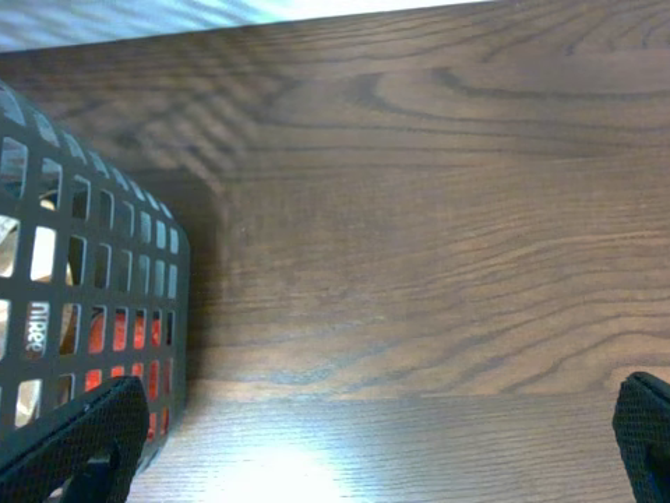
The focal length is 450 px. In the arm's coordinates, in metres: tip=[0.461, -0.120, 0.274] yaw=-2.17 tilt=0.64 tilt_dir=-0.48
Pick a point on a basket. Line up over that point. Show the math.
Basket: at (63, 245)
Where the gripper would land: (411, 362)
Offset right in the image ≈ -0.170 m
Offset up in the image ≈ 0.062 m
Image right, in the arm's axes = (cos(yaw), sin(yaw)) = (cos(-2.17), sin(-2.17)) = (-0.564, -0.826)
Image up, in the arm's axes = (-sin(yaw), cos(yaw)) = (0.826, -0.564)
Move = offset right * image right + offset up * image up = -0.170 * (-0.564, -0.826) + 0.062 * (0.826, -0.564) = (0.147, 0.105) m
Target = tip + move = (0.461, -0.120) + (0.147, 0.105) = (0.608, -0.015) m
Length of the move = sqrt(0.147^2 + 0.105^2) = 0.181 m
Lined up to begin with (within 0.02 m)? 0.181 >= 0.02, so no
